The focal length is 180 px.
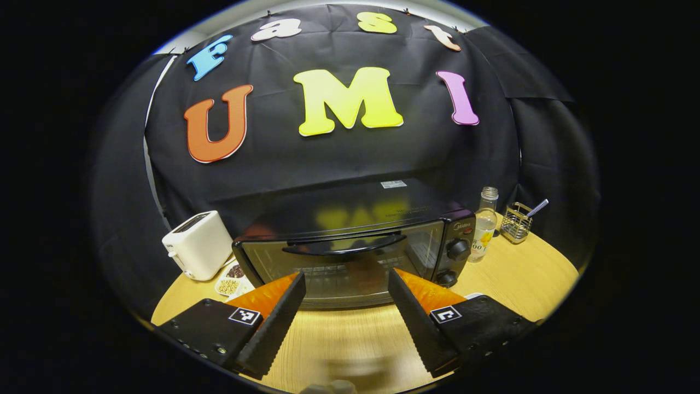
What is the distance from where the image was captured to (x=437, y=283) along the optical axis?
0.217 m

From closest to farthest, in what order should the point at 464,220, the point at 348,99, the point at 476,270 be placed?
the point at 464,220 → the point at 476,270 → the point at 348,99

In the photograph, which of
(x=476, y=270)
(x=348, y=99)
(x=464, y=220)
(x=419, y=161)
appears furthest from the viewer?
(x=419, y=161)

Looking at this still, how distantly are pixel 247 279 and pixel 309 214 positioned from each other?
0.269 m

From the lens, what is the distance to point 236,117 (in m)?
0.420

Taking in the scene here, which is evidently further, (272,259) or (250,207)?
(250,207)

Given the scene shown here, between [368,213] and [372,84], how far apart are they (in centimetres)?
51.7

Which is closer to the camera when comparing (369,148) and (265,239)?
(265,239)

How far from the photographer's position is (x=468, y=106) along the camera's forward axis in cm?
47.2

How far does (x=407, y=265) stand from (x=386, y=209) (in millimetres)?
91

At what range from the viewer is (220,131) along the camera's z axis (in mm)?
419

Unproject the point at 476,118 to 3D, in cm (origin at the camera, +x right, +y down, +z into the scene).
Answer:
(52.4, -37.9, 48.9)

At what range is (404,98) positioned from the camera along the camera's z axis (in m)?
0.477

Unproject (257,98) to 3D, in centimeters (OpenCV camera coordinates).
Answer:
(-29.5, -37.7, 41.8)

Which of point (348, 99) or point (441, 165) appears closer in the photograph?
point (348, 99)

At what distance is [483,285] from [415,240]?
0.235 metres

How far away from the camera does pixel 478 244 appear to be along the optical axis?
10.94 inches

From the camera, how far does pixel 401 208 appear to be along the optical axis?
223mm

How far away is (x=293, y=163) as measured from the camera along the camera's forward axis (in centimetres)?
48.8

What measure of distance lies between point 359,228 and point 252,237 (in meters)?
0.133

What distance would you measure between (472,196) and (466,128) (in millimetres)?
313

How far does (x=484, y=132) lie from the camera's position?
0.514m

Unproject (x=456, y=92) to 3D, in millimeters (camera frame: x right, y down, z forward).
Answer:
(423, -480, 453)
